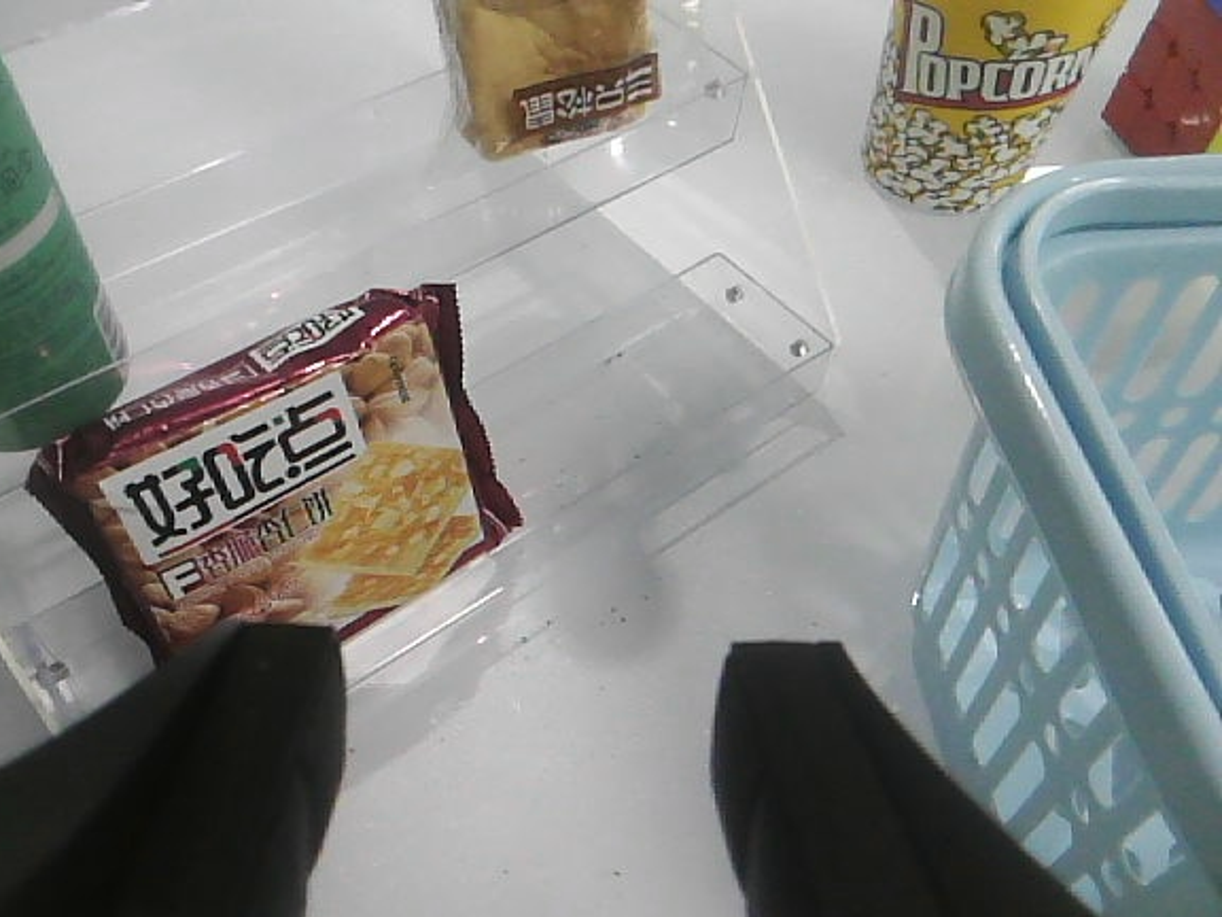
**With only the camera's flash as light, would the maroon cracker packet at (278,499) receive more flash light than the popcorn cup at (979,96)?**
yes

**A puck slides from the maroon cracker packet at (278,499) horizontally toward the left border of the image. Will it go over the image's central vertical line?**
no

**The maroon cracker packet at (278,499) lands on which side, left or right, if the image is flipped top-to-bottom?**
left

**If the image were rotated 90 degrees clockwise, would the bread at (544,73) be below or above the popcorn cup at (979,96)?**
above

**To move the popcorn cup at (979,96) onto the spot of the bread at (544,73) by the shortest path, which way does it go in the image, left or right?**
left

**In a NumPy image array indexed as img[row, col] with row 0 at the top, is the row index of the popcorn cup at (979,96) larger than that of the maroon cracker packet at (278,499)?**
no

